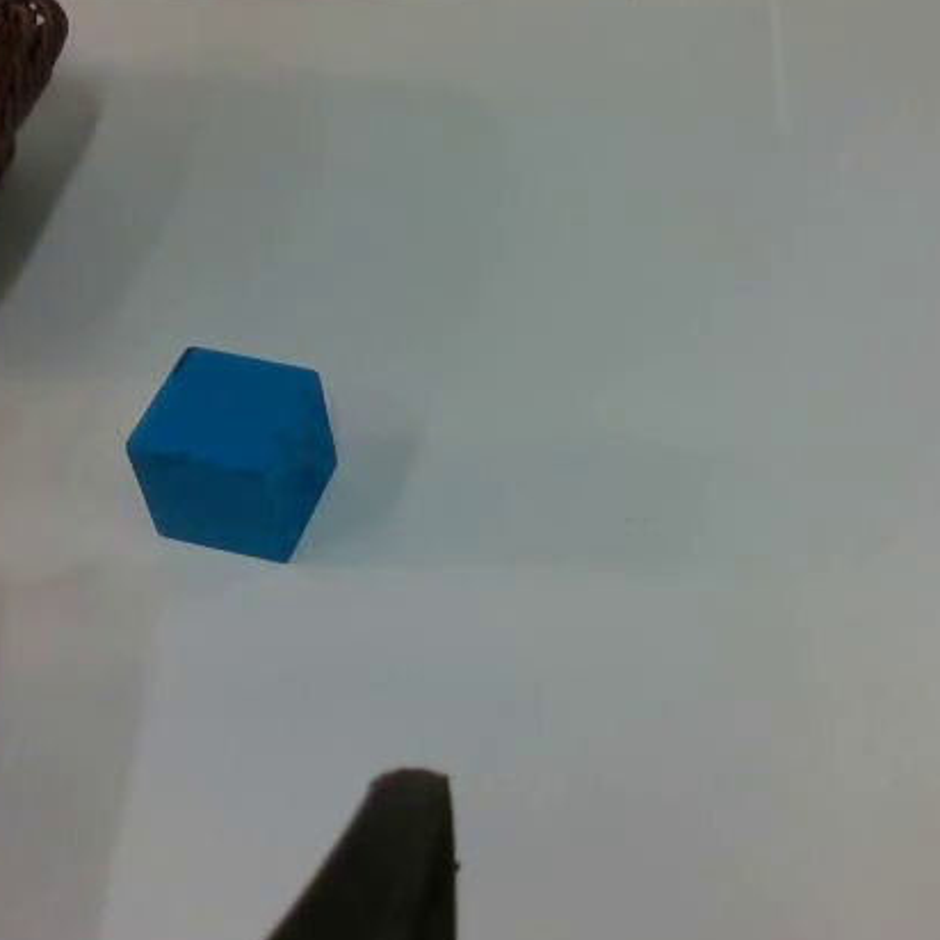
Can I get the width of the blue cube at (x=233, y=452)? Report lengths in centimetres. 7.3 centimetres
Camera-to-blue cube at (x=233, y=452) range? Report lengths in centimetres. 44.9 centimetres
